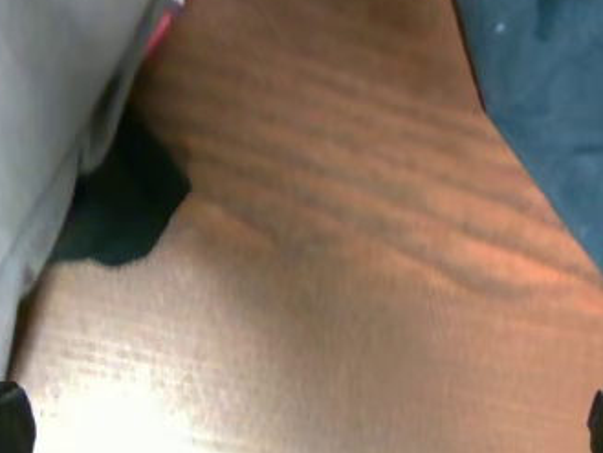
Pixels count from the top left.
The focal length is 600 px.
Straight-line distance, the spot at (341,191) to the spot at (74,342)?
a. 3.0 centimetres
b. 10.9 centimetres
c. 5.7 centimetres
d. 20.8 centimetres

b. 10.9 centimetres

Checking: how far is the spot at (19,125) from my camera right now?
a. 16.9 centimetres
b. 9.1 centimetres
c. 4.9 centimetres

a. 16.9 centimetres

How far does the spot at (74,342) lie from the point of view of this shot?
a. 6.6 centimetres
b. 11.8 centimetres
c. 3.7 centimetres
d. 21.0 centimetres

d. 21.0 centimetres

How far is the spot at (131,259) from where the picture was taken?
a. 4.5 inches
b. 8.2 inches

b. 8.2 inches

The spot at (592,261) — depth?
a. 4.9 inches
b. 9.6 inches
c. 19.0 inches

b. 9.6 inches

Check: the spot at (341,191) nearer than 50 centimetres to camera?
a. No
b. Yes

b. Yes

